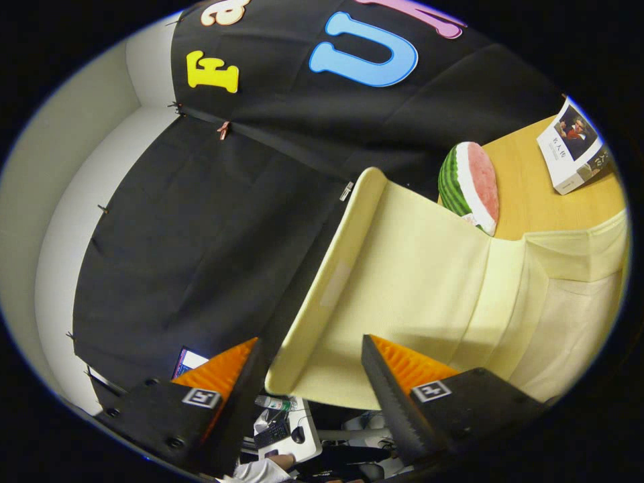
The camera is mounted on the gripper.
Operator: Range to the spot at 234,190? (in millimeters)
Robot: 956
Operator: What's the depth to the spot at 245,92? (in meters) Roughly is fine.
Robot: 0.72
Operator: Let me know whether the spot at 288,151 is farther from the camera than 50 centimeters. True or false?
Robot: true
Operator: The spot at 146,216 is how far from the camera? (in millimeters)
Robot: 866
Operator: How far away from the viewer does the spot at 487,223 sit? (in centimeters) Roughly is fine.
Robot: 40
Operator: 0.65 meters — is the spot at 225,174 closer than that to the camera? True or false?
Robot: false
